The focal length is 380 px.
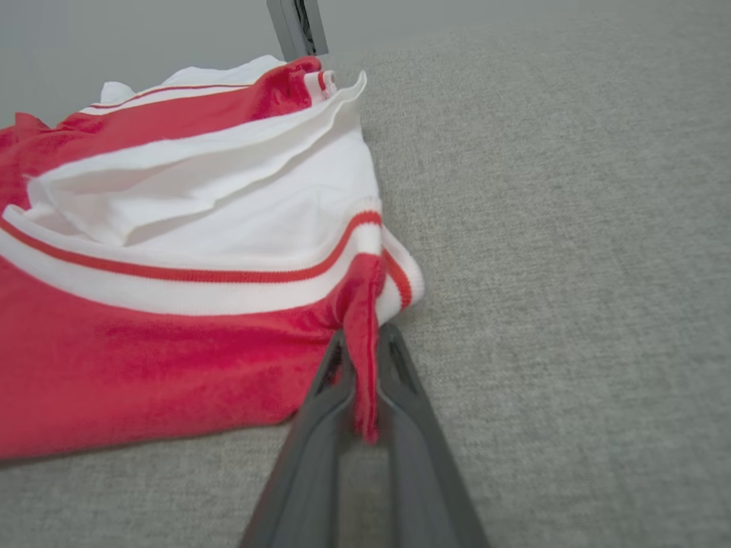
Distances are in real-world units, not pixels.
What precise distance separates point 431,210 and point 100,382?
11.6 cm

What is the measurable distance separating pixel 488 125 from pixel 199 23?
507 mm

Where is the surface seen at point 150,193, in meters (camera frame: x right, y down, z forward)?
(-0.082, -0.031, 0.141)

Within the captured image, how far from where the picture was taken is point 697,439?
8.0 centimetres

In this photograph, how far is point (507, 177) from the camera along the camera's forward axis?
0.140 m

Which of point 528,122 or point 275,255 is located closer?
point 275,255

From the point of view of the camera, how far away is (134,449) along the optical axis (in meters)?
0.095

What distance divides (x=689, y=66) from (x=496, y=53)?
0.094 m

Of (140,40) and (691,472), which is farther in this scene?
(140,40)

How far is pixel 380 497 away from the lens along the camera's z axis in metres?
0.081

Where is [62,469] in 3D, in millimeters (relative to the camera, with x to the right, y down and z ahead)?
(-80, 52, 95)

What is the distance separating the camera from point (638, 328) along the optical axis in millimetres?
96

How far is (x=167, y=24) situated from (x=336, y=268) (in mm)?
568

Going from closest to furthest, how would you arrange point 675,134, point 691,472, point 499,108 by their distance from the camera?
point 691,472
point 675,134
point 499,108

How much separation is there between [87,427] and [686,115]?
235 mm

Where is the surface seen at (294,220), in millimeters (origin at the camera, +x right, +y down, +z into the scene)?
(-23, -17, 122)

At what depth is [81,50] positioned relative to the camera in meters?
0.503

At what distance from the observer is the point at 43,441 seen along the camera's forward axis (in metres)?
0.097

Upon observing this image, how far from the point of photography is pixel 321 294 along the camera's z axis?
0.107 meters

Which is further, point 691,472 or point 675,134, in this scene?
point 675,134

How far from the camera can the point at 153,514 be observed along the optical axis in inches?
3.37

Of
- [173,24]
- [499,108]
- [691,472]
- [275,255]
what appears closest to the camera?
[691,472]

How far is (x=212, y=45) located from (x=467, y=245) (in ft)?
1.818
